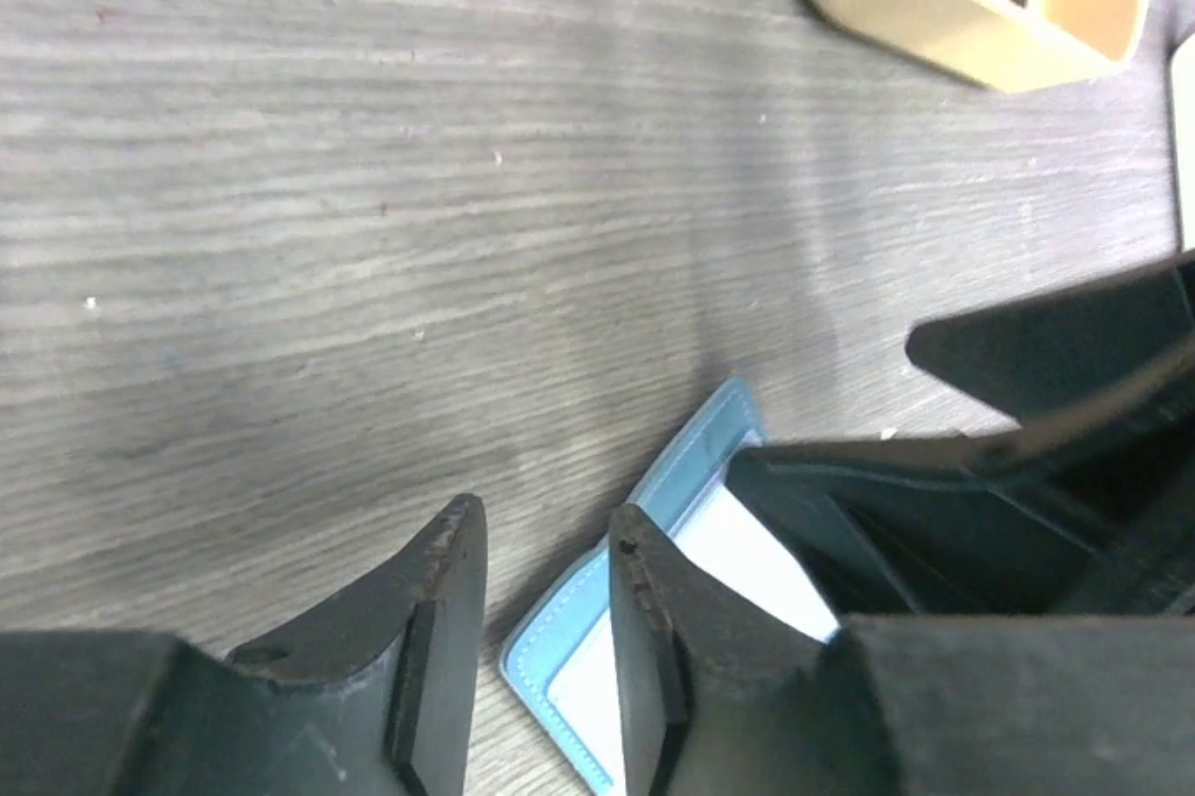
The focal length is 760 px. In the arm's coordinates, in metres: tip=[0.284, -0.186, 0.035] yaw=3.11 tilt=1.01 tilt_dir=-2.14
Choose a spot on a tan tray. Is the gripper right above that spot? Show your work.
Tan tray: pixel (1030, 44)
Going straight down, the gripper lands at: (478, 498)
Offset right in the picture ≈ 0.190 m
Offset up in the picture ≈ 0.137 m
Picture right, in the arm's axes = (cos(yaw), sin(yaw)) = (cos(3.11), sin(3.11)) = (-1.000, 0.032)
Picture up, in the arm's axes = (-sin(yaw), cos(yaw)) = (-0.032, -1.000)
Move = offset right × picture right + offset up × picture up = 0.190 × (-1.000, 0.032) + 0.137 × (-0.032, -1.000) = (-0.194, -0.131) m
Goal = tip + move = (0.284, -0.186) + (-0.194, -0.131) = (0.090, -0.317) m
Length of the move = √((-0.194)² + (-0.131)²) = 0.234 m
Lined up (within 0.02 m)? 0.234 ≥ 0.02, so no
